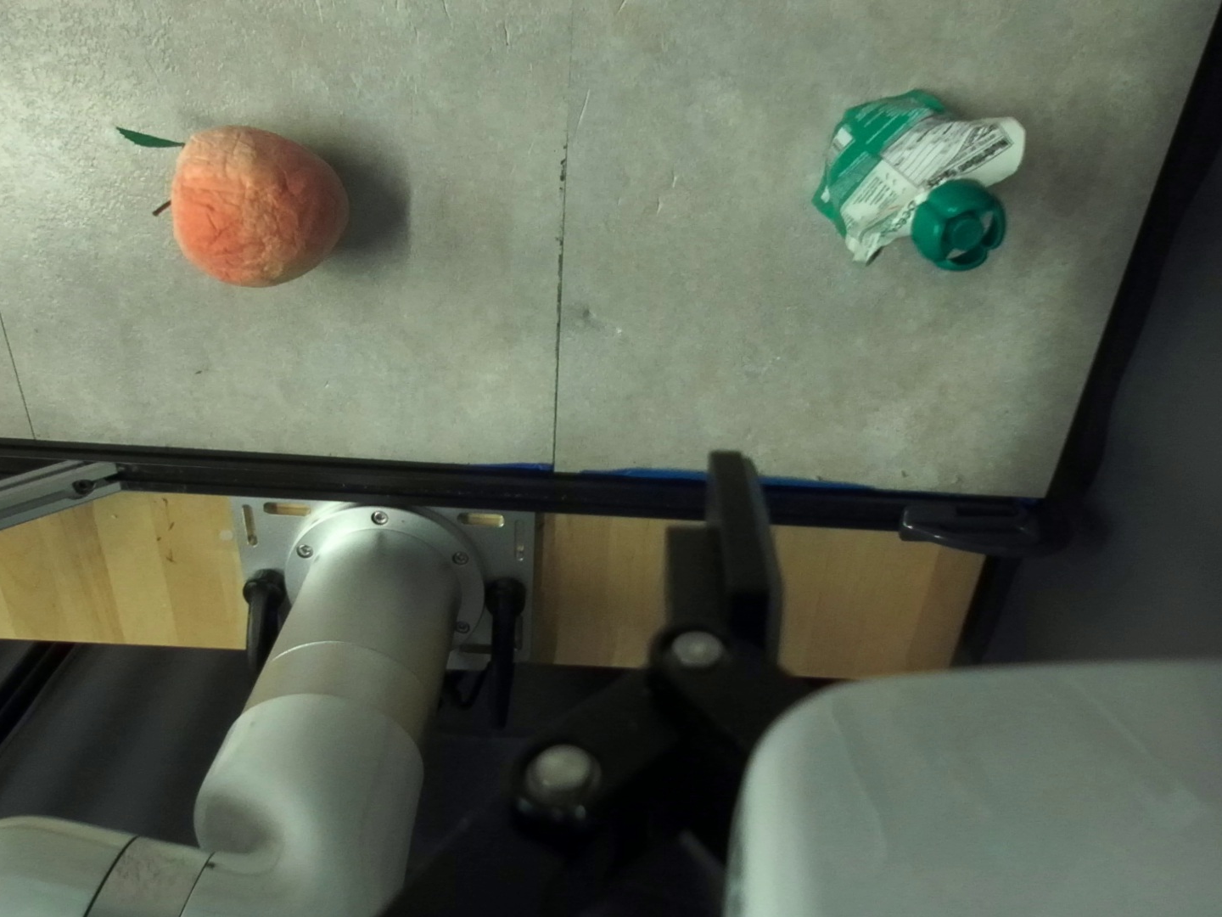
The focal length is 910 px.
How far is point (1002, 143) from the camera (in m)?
0.342
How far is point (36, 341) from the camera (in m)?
0.509
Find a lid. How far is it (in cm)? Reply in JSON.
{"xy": [958, 224], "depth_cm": 32.2}
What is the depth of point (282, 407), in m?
0.531
